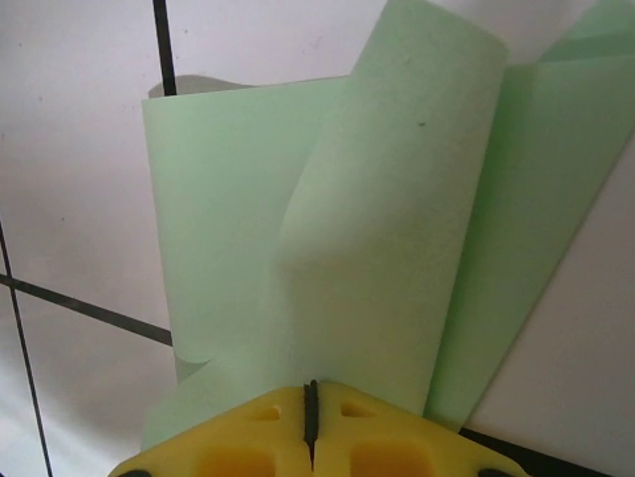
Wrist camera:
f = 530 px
Operator: How far into the scene is the spot at pixel (211, 153), counting from the camera? Use a full sentence.
Robot: The spot at pixel (211, 153) lies at roughly 97 mm from the camera.
Operator: is the spot at pixel (175, 154) closer than 200 mm to the camera
Robot: yes
Operator: Depth to the spot at pixel (154, 41), please. Use a full sentence.
Robot: Measured from the camera, the spot at pixel (154, 41) is 100 mm away.
Operator: Estimate how far from the lens the spot at pixel (289, 387) is. Use a full sentence.
Robot: The depth of the spot at pixel (289, 387) is 90 mm.
Operator: Can you tell me which is farther away, the spot at pixel (203, 403) or the spot at pixel (27, 245)? Use a full sentence.
Robot: Between the spot at pixel (203, 403) and the spot at pixel (27, 245), the more distant from the lens is the spot at pixel (27, 245).
Operator: Guess how far the spot at pixel (320, 121) is from the lens. Use a full sentence.
Robot: Seen from the camera, the spot at pixel (320, 121) lies at a depth of 81 mm.
